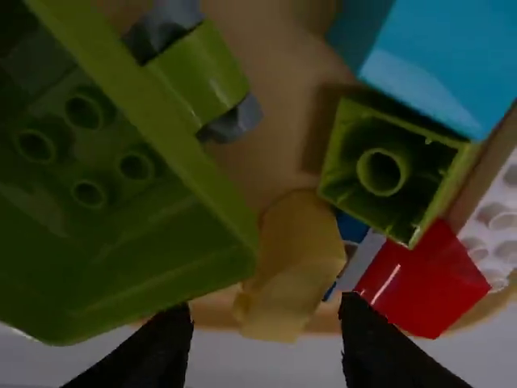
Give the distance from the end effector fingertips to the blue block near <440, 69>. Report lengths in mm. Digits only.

76

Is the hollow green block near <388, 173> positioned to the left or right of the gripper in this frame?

right

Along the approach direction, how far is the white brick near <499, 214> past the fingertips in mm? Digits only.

24

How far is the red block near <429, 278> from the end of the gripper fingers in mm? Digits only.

54

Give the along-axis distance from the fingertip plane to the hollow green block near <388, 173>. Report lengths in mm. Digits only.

11

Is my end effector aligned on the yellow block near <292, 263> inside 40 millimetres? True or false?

true

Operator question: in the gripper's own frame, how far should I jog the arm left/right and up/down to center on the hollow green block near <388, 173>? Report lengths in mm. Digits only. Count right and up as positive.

33, 40

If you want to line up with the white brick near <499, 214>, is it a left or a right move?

right

